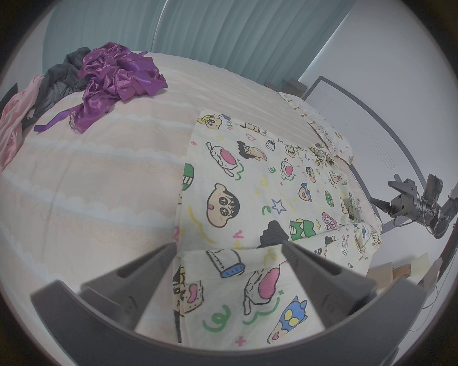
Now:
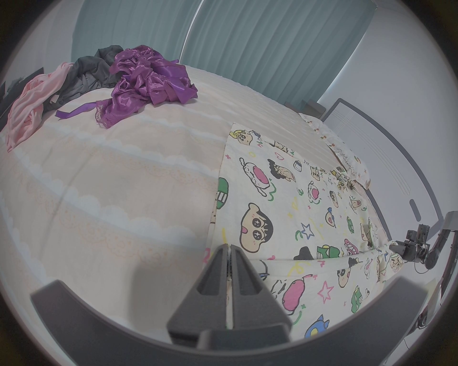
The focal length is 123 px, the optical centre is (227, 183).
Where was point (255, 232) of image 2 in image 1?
[221, 209]
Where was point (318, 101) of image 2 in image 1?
[299, 80]
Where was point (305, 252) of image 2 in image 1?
[275, 226]
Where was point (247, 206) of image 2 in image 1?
[213, 187]
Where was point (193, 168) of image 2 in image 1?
[161, 158]
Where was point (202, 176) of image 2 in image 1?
[170, 164]
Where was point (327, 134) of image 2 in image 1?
[308, 112]
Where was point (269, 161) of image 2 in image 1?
[238, 142]
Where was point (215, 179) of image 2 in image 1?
[181, 165]
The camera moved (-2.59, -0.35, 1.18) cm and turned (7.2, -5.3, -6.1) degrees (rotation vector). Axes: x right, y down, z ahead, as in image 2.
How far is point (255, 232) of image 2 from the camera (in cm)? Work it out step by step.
Match in image 1: (221, 209)
Lens distortion: small
With the camera's turn undone = (221, 209) rotated by (-7.2, 5.3, 6.1) degrees = (229, 225)
Parallax in x = 229 - 255 = -26 px
Pixels from centre = 229 - 227 = 2 px
Depth = (focal length * move right - pixels from centre * move ahead) / parallax = (123 * (-2.59) - 2 * 1.18) / (-26) = (-318.57 - 2.36) / (-26) = -320.93 / (-26) = 12.3 cm
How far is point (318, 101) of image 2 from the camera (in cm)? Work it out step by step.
Match in image 1: (299, 80)
Lens distortion: too large to triangulate
Depth by eye: about 117.8 cm
